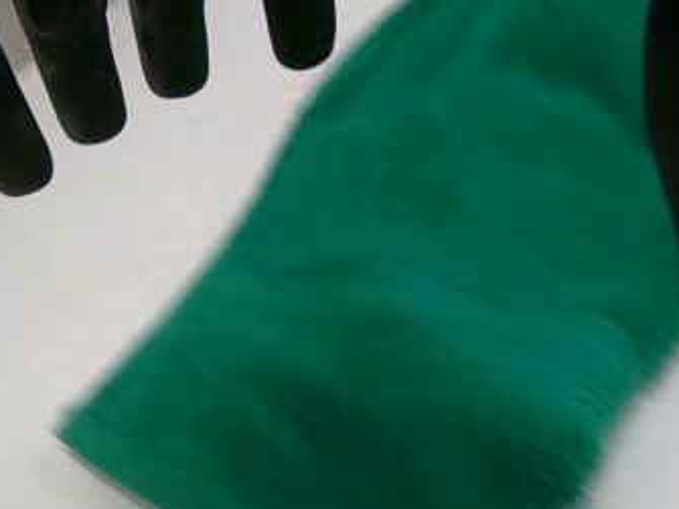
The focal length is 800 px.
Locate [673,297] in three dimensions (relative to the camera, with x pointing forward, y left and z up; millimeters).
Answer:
(245, -102, -13)

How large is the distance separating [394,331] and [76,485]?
0.126 m

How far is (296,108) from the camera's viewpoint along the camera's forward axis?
414mm

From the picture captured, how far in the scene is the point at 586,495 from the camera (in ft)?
0.682

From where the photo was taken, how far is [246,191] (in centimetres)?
37.4

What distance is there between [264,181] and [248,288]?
72mm

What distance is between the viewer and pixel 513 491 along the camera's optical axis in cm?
21.4

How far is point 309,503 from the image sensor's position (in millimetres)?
232

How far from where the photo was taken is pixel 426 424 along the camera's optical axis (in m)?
0.237

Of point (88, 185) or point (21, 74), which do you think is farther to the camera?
point (21, 74)

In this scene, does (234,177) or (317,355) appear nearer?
(317,355)

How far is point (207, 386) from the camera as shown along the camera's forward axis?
0.283 meters

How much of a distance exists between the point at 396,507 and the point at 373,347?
5.9 centimetres

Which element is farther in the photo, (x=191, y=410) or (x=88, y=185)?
(x=88, y=185)

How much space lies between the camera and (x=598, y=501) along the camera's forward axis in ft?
0.673

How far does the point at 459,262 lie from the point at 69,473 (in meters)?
0.160

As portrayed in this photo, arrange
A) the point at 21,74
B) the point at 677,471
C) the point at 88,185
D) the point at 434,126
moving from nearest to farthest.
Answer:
the point at 677,471, the point at 434,126, the point at 88,185, the point at 21,74

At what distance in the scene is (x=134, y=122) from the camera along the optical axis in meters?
0.491

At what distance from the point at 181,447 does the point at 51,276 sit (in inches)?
6.41

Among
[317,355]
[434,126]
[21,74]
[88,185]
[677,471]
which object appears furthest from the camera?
[21,74]

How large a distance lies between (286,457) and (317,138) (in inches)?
6.88

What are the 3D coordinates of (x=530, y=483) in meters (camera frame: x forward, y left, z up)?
(0.214, -0.052, -0.063)

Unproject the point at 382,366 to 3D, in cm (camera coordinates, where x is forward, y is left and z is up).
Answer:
(25.8, -1.4, -3.7)
